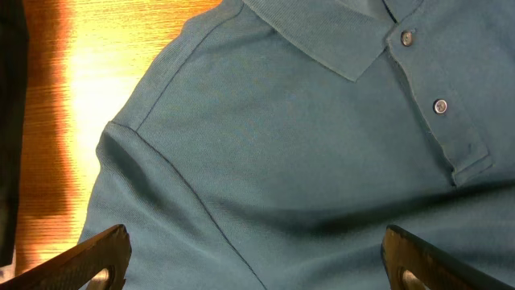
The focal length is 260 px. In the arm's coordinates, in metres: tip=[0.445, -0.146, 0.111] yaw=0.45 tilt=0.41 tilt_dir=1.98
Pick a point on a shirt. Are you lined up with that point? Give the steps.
Shirt: pixel (285, 144)
Spot straight below the gripper: (253, 181)
Gap right in the picture ≈ 0.025 m
Gap up in the picture ≈ 0.030 m
Picture right, in the arm's axes = (cos(yaw), sin(yaw)) = (cos(0.45), sin(0.45)) = (0.900, 0.435)
Picture up, in the arm's axes = (-sin(yaw), cos(yaw)) = (-0.435, 0.900)
Move = gap right × picture right + gap up × picture up = 0.025 × (0.900, 0.435) + 0.030 × (-0.435, 0.900) = (0.009, 0.038) m
New position = tip + move = (0.445, -0.146) + (0.009, 0.038) = (0.454, -0.108) m
Length of the move = √(0.009² + 0.038²) = 0.039 m
Lined up (within 0.02 m)? 0.039 ≥ 0.02, so no
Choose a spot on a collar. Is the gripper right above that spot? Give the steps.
Collar: pixel (335, 29)
Spot straight below the gripper: (253, 181)
Gap right in the picture ≈ 0.059 m
Gap up in the picture ≈ 0.116 m
Picture right, in the arm's axes = (cos(yaw), sin(yaw)) = (cos(0.45), sin(0.45)) = (0.900, 0.435)
Picture up, in the arm's axes = (-sin(yaw), cos(yaw)) = (-0.435, 0.900)
Move = gap right × picture right + gap up × picture up = 0.059 × (0.900, 0.435) + 0.116 × (-0.435, 0.900) = (0.003, 0.130) m
New position = tip + move = (0.445, -0.146) + (0.003, 0.130) = (0.448, -0.016) m
Length of the move = √(0.003² + 0.130²) = 0.130 m
Lined up (within 0.02 m)? 0.130 ≥ 0.02, so no
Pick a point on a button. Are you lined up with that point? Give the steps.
Button: pixel (440, 104)
Spot straight below the gripper: (253, 181)
Gap right in the picture ≈ 0.134 m
Gap up in the picture ≈ 0.061 m
Picture right, in the arm's axes = (cos(yaw), sin(yaw)) = (cos(0.45), sin(0.45)) = (0.900, 0.435)
Picture up, in the arm's axes = (-sin(yaw), cos(yaw)) = (-0.435, 0.900)
Move = gap right × picture right + gap up × picture up = 0.134 × (0.900, 0.435) + 0.061 × (-0.435, 0.900) = (0.094, 0.113) m
New position = tip + move = (0.445, -0.146) + (0.094, 0.113) = (0.539, -0.033) m
Length of the move = √(0.094² + 0.113²) = 0.147 m
Lined up (within 0.02 m)? 0.147 ≥ 0.02, so no
